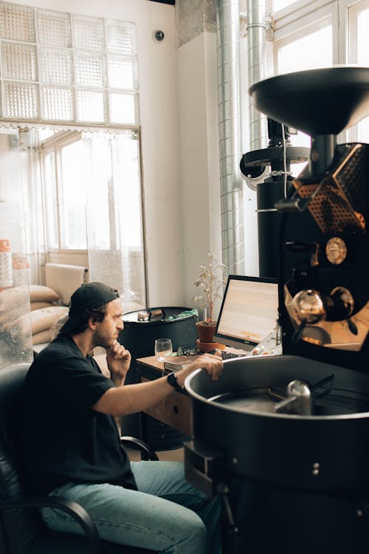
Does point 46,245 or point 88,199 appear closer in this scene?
point 88,199

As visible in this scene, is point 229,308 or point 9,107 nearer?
point 229,308

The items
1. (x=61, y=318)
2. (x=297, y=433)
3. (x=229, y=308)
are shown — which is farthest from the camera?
(x=61, y=318)

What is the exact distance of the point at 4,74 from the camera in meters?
3.63

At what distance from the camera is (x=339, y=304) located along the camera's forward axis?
118 cm

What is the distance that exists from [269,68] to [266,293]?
8.11 ft

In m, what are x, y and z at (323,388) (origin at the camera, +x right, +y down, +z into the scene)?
(0.33, 0.27, 1.31)

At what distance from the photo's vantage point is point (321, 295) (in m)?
1.23

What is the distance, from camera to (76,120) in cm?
391

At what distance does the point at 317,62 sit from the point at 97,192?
1.86 metres

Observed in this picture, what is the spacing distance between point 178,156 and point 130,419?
6.75ft

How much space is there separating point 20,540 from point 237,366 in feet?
2.78

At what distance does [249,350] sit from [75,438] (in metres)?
0.95

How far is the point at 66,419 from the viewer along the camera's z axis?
1745mm

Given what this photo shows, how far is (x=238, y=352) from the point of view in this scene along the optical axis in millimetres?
2609

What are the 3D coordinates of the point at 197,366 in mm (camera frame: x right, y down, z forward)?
(32, 219, 1355)

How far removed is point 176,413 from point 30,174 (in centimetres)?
566

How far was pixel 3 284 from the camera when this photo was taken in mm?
3742

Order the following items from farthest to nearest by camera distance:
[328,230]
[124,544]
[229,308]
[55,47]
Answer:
[55,47]
[229,308]
[124,544]
[328,230]

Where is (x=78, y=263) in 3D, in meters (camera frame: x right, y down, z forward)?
(-1.26, -0.16, 6.51)

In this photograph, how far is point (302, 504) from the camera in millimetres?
1024

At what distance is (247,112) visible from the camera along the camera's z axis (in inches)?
161

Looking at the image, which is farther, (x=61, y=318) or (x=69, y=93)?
(x=69, y=93)
